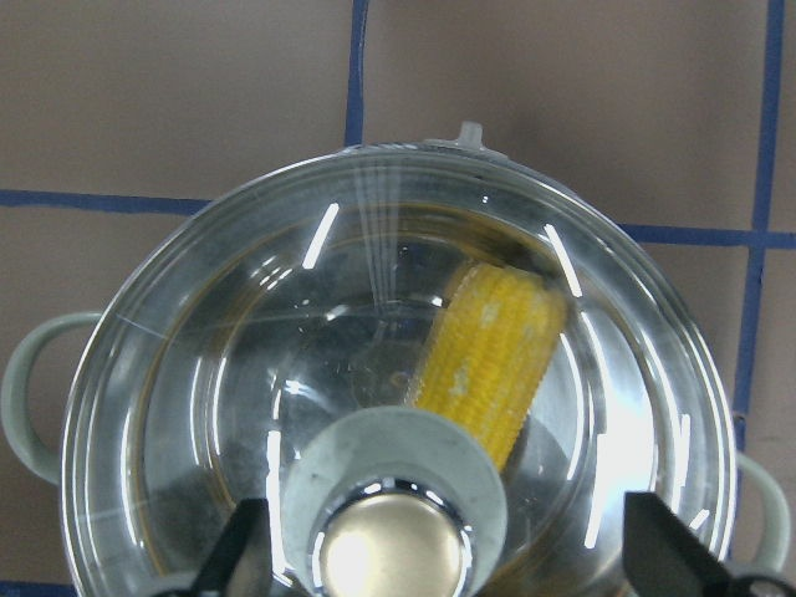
The straight-line distance between the gripper tips and the lid at (239,361) is 14 centimetres.
The end effector points straight at the corn after shifting 3 centimetres to the right and 3 centimetres up.
From the viewpoint of this photo, the corn is 24 centimetres away.
